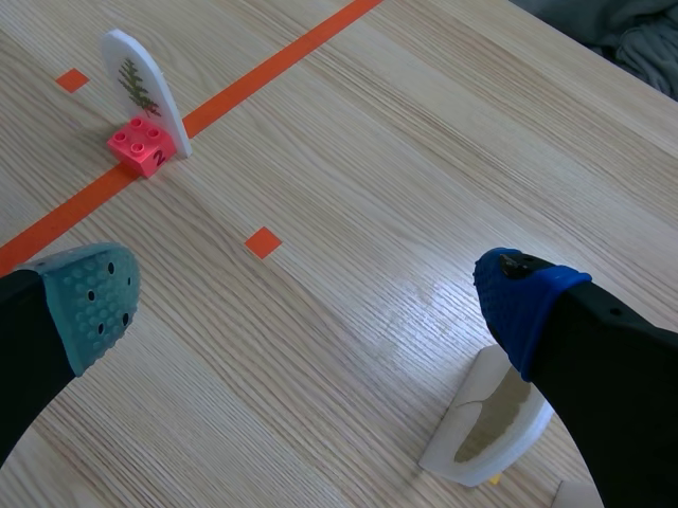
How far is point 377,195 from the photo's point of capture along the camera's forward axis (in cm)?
33.0

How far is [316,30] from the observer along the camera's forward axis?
1.305ft

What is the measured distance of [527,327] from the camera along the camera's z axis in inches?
3.62

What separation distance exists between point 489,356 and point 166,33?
387 mm

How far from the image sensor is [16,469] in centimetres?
23.1

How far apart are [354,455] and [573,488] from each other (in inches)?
5.49

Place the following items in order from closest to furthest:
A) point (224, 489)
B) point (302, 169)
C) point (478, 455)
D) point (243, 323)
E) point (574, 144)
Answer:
1. point (478, 455)
2. point (224, 489)
3. point (243, 323)
4. point (302, 169)
5. point (574, 144)

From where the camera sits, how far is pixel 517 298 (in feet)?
0.309

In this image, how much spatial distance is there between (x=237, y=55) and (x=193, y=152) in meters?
0.113

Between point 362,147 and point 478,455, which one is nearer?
point 478,455

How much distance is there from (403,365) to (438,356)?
0.085 feet

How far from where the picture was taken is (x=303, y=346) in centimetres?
27.7

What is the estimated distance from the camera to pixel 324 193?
326 millimetres

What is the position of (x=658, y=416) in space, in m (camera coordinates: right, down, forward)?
(0.047, 0.025, 0.062)

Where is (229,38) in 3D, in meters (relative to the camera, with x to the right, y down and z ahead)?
(-0.108, -0.198, 0.380)

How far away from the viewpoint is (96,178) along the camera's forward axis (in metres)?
0.307

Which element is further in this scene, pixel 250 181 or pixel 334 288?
pixel 250 181

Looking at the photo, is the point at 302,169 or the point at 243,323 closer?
the point at 243,323

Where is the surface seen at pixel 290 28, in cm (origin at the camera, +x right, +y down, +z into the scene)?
(-5.3, -21.6, 39.5)

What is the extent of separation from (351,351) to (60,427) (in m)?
0.180

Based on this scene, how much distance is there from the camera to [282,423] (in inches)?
10.10

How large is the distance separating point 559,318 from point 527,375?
0.021 m

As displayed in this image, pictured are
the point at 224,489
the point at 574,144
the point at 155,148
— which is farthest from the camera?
the point at 574,144
